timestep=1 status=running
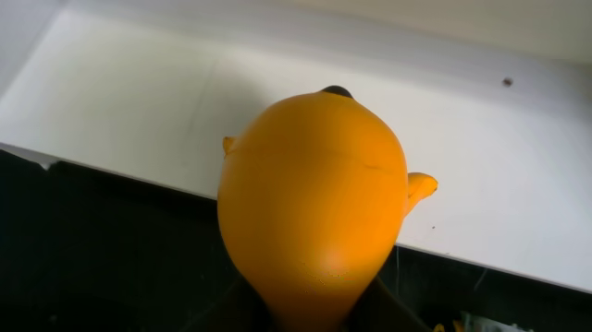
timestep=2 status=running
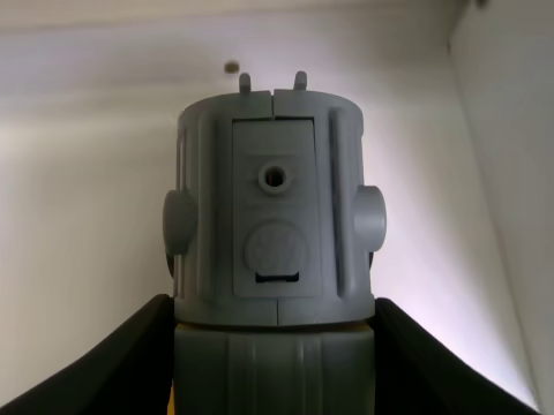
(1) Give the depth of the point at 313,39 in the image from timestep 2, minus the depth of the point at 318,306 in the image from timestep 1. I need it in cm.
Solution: 12.3 centimeters
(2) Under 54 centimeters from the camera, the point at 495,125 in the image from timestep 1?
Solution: Yes
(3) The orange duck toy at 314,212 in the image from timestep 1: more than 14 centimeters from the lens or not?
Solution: No
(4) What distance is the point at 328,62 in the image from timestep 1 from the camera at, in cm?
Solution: 26.0 centimeters
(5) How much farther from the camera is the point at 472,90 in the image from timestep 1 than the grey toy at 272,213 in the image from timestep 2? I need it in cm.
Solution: 17.0 centimeters
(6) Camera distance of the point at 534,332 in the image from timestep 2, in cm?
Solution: 14.4 centimeters
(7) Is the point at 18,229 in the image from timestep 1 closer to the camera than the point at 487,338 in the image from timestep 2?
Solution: No
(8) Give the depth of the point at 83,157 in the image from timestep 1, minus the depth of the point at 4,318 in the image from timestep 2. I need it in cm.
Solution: 8.7 centimeters
